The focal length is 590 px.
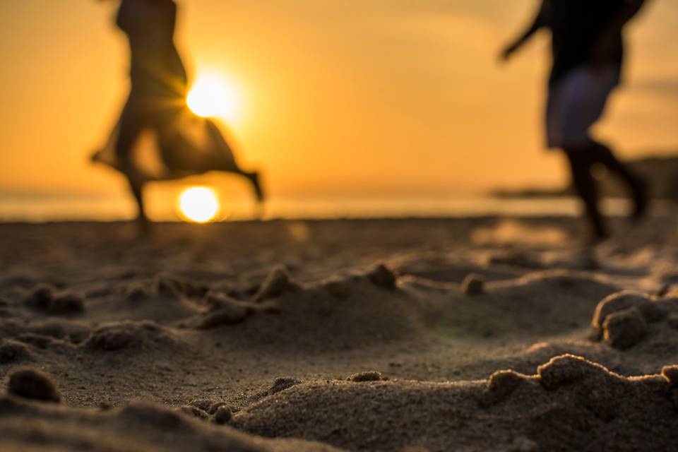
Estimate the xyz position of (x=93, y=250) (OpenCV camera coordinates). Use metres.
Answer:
(-2.01, 0.20, 4.86)

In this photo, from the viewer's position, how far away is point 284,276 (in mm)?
2107

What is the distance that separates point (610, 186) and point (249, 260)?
107 ft

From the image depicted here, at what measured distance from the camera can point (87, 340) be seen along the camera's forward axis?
165 cm

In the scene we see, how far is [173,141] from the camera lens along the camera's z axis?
5.07 meters

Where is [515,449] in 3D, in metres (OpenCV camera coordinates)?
(0.29, 0.37, 0.98)

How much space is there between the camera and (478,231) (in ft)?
24.8

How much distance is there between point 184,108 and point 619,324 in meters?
4.02

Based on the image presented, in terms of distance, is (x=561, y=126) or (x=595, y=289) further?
(x=561, y=126)

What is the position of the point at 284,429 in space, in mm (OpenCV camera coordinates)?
(-101, 375, 1093)

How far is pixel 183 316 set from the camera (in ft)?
6.89

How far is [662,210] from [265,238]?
8801 mm

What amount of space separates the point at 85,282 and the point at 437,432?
233 cm

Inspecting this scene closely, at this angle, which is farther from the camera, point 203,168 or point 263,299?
point 203,168

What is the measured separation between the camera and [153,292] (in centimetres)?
230

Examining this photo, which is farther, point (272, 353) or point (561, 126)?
point (561, 126)

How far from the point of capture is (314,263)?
3.63 meters

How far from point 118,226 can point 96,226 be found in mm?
301

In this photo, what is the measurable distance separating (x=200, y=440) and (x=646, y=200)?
4.22 m

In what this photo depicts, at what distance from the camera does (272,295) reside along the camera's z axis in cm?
209

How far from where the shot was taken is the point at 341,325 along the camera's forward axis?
1.93 meters

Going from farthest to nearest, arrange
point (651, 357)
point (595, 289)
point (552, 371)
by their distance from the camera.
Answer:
point (595, 289) → point (651, 357) → point (552, 371)

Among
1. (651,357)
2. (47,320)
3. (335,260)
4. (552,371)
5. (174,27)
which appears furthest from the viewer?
(174,27)
